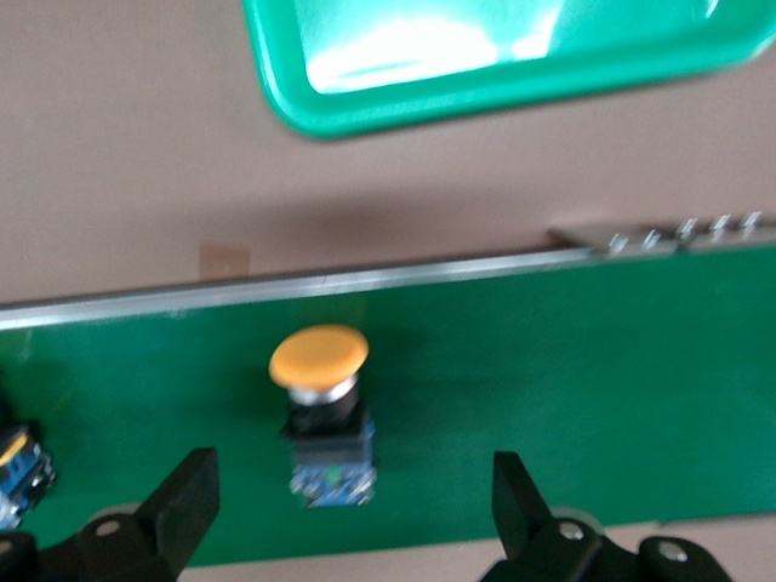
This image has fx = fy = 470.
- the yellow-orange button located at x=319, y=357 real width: 3.9 centimeters.
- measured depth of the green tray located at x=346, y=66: 24.2 centimeters.
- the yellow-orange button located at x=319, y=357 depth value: 19.5 centimeters.
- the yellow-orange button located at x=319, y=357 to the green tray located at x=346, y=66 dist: 15.2 centimeters.
